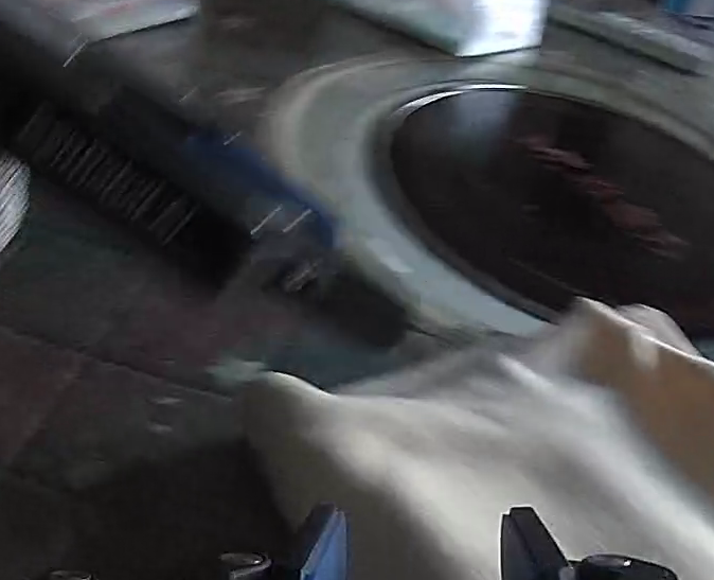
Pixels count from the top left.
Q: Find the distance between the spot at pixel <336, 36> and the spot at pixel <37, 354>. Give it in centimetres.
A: They're about 32.0 cm apart.
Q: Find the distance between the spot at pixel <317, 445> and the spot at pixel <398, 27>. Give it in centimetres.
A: They're about 37.1 cm apart.
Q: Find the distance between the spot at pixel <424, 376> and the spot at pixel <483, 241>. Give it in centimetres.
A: They're about 11.6 cm apart.
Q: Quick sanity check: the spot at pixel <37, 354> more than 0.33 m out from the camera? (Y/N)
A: N
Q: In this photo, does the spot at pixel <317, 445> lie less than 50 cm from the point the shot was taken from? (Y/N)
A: Y
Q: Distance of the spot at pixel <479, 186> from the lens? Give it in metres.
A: Depth: 0.373 m.
